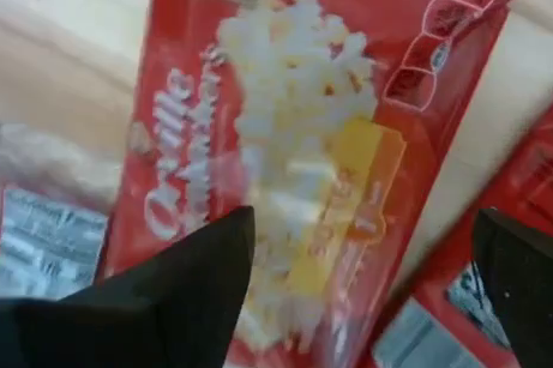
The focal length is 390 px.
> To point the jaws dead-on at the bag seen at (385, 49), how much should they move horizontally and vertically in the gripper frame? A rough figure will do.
Right 6mm and up 46mm.
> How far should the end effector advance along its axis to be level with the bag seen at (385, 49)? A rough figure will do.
18mm.
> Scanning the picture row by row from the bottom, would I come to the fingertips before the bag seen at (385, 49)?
Yes.
